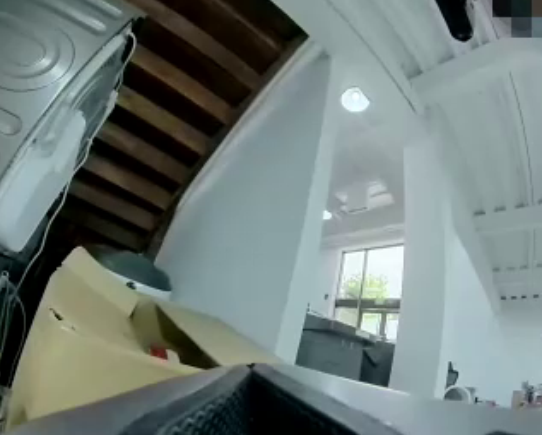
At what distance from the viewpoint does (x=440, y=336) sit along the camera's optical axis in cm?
107.4

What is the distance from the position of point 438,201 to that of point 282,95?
117.8cm

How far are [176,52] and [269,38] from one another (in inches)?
21.41

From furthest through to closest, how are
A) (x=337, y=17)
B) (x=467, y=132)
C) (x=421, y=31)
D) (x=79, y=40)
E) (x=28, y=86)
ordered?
(x=467, y=132) → (x=421, y=31) → (x=337, y=17) → (x=79, y=40) → (x=28, y=86)

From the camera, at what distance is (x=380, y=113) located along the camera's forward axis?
159.7 centimetres

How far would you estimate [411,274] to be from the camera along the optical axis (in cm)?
135.6

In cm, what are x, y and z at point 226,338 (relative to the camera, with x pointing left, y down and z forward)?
(11.3, 31.7, 62.5)

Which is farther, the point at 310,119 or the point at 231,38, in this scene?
the point at 231,38

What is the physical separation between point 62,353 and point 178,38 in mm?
1593

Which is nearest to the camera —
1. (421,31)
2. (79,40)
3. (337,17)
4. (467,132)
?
(79,40)

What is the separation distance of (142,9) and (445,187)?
6.732ft

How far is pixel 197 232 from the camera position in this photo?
1.634 m

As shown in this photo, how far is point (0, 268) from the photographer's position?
0.460m

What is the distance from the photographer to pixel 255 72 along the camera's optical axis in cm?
156.0

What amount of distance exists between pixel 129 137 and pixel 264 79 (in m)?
0.980

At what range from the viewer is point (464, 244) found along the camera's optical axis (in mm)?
2553

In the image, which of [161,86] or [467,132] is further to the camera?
[467,132]

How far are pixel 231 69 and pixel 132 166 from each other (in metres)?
0.994

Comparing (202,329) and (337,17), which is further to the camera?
(337,17)

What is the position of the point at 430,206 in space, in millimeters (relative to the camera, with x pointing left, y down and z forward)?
(-960, -80, 1462)

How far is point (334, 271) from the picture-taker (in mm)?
4532

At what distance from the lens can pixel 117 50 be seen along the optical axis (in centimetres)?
66.0

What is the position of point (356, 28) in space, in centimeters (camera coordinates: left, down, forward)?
(-46.1, -99.1, 119.5)
